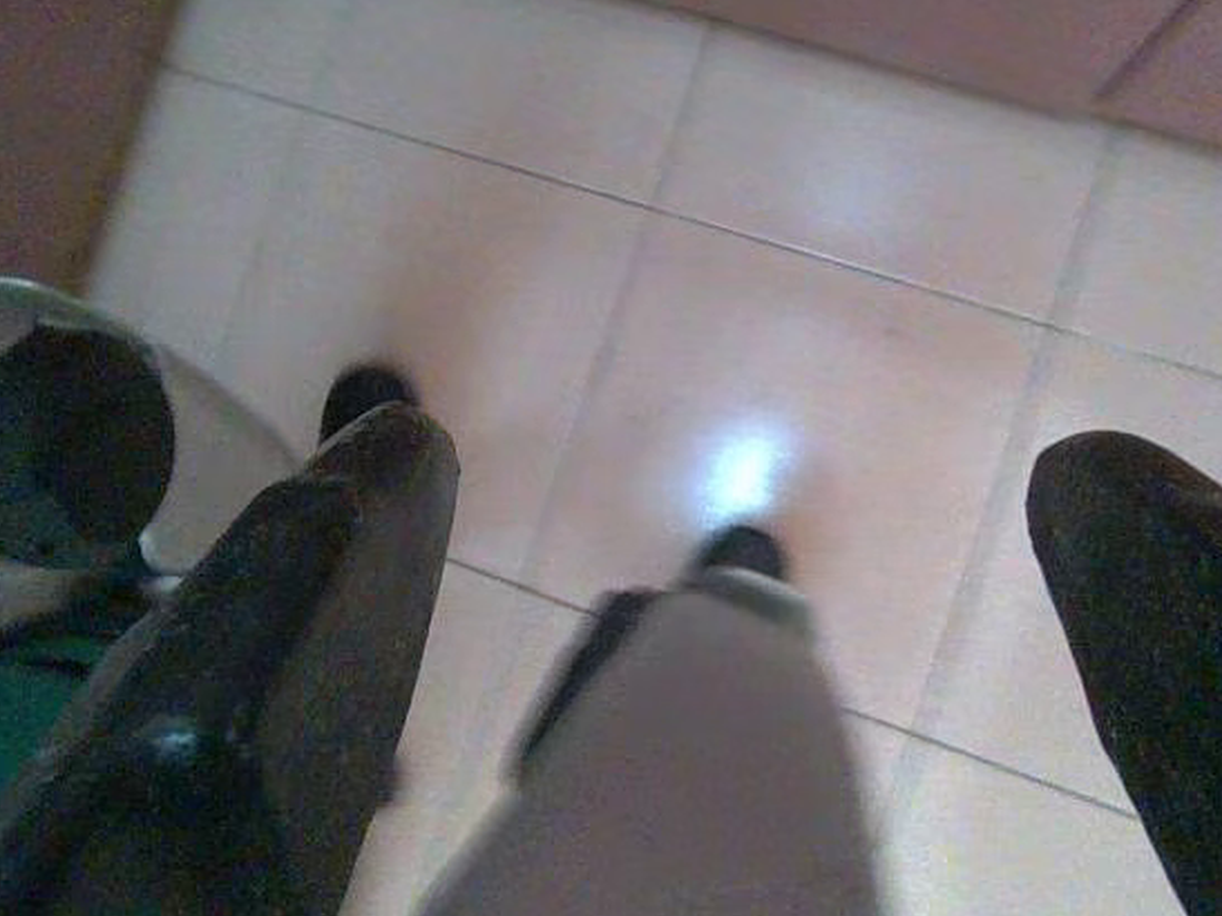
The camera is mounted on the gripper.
- How broad is the floor tiles at [841, 173], in cm?
- It's about 13.0 cm across.
- Determine the length of the floor tiles at [841, 173]. Answer in cm.
- About 28.5 cm.
- Quick one: depth of the floor tiles at [841, 173], in cm?
- I'd say 63.9 cm.
